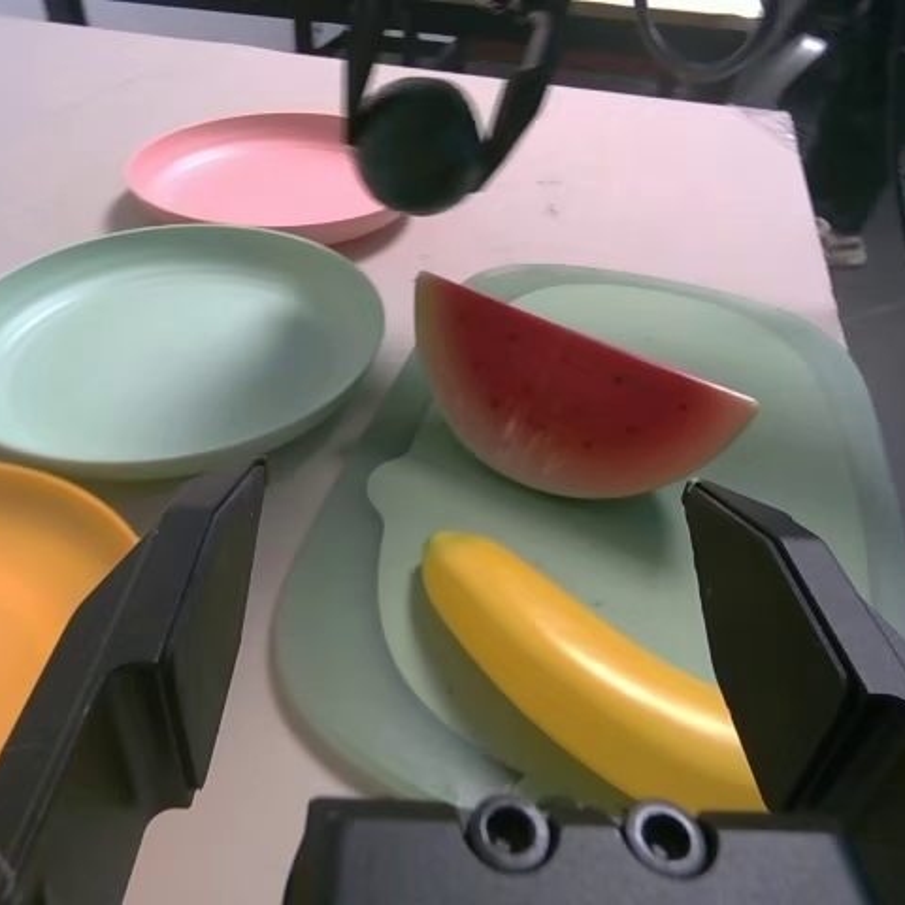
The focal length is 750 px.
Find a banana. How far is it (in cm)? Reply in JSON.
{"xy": [651, 726], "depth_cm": 18.8}
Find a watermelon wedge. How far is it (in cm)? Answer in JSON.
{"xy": [568, 413], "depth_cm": 27.6}
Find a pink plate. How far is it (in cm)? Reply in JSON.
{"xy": [274, 170], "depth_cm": 53.2}
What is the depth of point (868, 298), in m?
2.129
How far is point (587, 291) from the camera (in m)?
0.423
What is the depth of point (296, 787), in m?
0.209
